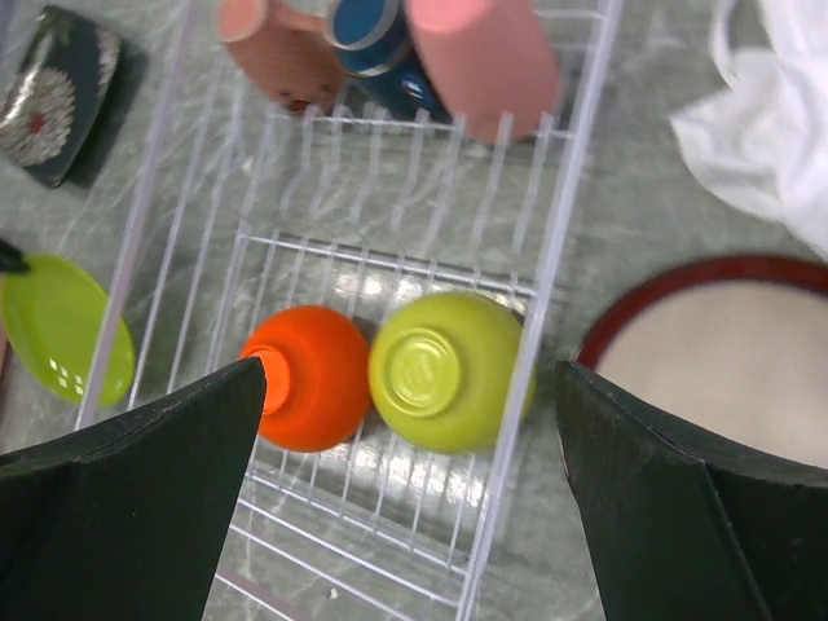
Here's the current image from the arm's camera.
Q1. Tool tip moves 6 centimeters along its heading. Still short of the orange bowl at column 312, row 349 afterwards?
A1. Yes.

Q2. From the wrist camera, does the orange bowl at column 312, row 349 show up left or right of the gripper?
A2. Left!

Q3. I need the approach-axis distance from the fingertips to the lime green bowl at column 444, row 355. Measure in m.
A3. About 0.084 meters along the axis.

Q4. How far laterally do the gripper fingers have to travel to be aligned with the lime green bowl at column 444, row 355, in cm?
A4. Something like 1.6 centimeters to the right.

